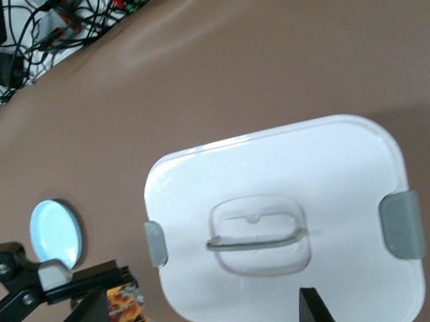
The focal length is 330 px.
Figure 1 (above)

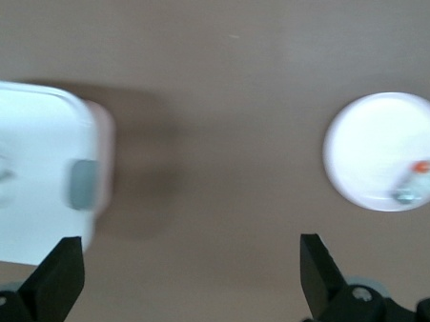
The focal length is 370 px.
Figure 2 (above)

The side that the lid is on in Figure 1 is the right.
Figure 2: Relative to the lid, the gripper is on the right.
